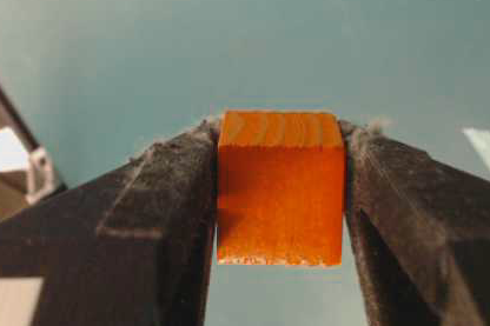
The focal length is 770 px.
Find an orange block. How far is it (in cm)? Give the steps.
Pixel: (282, 188)
Endpoints: (279, 264), (283, 112)
Apparent size = √((283 - 279)² + (264 - 112)²) = 152 px
Physical size ≈ 2.8 cm
Distance from the camera = focal length · physical size / apparent size = 770 · 2.8 / 152 = 14.2 cm
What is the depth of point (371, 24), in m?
0.448
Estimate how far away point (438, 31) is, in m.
0.442
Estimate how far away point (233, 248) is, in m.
0.138
